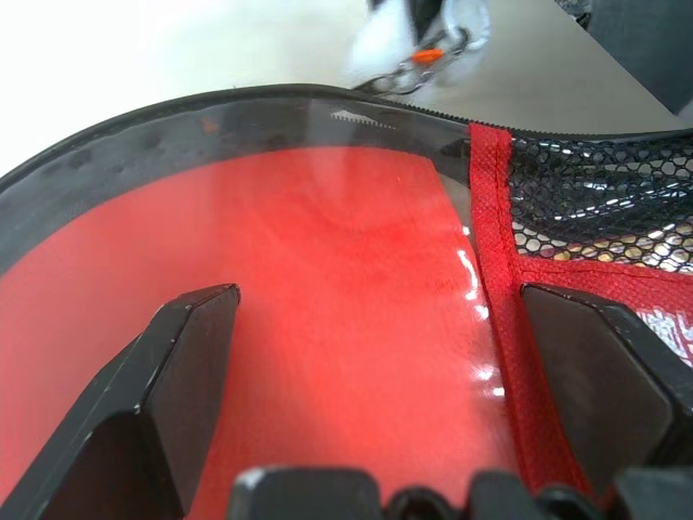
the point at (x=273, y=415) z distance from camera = 9.4 cm.
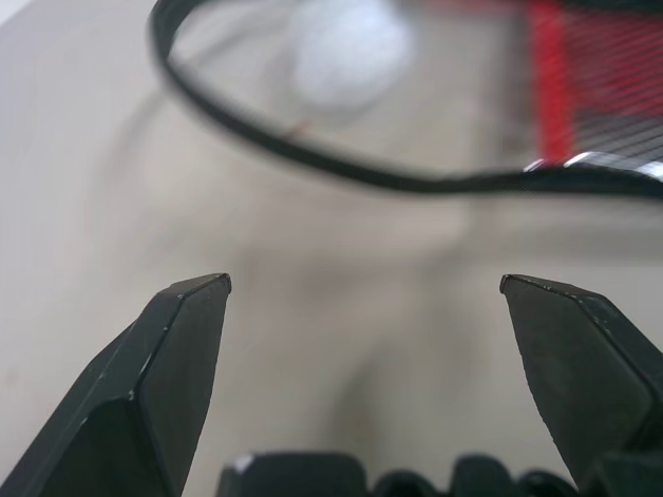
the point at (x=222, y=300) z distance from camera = 9.8 cm.
